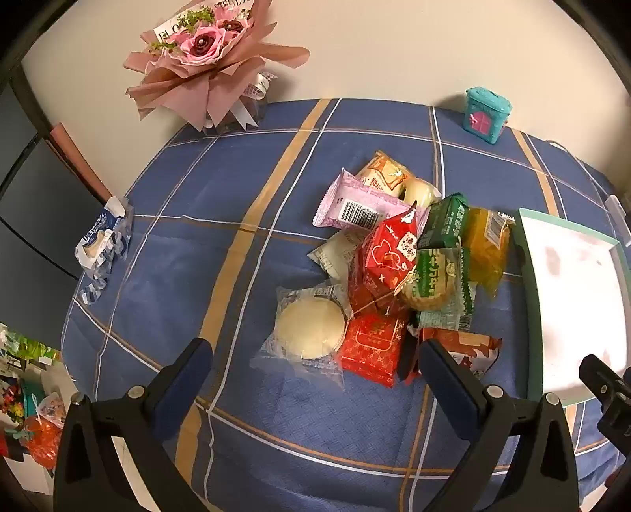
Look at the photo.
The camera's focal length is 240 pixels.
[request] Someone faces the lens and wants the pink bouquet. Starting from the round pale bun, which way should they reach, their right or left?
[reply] Right
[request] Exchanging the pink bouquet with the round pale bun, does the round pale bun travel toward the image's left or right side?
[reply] Left
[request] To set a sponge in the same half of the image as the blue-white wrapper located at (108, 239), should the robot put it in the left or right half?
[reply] Left
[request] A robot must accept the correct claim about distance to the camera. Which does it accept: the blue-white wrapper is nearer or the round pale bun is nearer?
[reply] The round pale bun is nearer
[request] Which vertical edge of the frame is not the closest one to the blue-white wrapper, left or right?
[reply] Right
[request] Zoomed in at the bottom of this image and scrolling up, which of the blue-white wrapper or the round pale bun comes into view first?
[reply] The round pale bun
